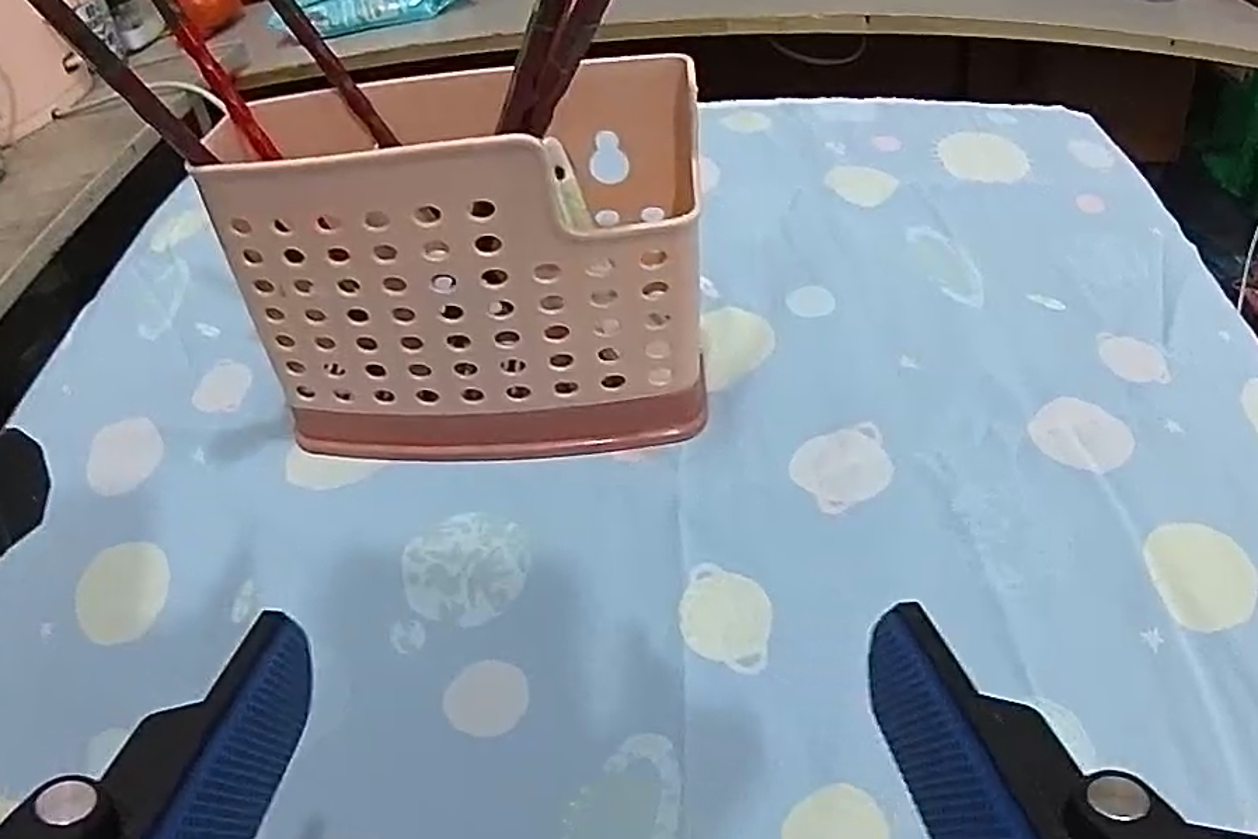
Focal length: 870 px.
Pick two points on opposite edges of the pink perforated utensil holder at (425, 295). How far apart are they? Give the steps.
True size ≈ 15.9 cm
Opposite edges: (438, 74), (471, 457)
Size in pixels = √((471 − 438)² + (457 − 74)²) = 384 px
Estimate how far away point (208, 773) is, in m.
0.078
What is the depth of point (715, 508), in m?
0.333
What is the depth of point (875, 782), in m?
0.248
